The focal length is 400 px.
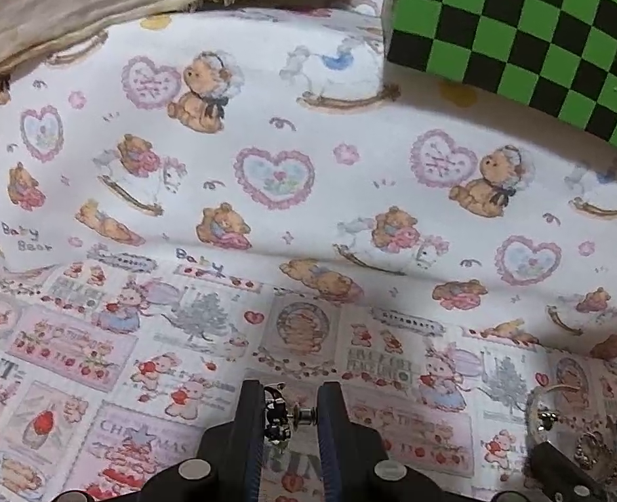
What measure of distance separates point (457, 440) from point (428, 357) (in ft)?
0.162

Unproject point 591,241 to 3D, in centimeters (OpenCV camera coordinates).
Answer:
(14.4, -0.8, 16.9)

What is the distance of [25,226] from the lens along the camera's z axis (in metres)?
0.219

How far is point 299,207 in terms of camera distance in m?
0.187

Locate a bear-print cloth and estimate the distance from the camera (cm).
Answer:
(288, 166), 17.5 cm

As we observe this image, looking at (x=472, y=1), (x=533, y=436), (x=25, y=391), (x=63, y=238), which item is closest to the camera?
(x=472, y=1)

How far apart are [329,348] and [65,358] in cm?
13.6

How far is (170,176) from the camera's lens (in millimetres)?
190

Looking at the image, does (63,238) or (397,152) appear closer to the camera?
(397,152)

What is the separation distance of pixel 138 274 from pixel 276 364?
102 millimetres

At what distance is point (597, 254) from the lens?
0.172 m

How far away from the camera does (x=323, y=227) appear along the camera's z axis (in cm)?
19.0

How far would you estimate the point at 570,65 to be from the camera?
0.353 feet

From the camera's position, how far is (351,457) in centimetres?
7.8

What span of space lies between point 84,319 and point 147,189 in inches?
3.09

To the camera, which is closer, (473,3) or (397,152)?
(473,3)

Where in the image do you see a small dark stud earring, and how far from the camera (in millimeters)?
(277, 418), 117 millimeters

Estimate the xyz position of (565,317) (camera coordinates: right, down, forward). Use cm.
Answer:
(15.7, 3.6, 20.6)

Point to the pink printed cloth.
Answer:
(26, 409)

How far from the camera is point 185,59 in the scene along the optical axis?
153 millimetres
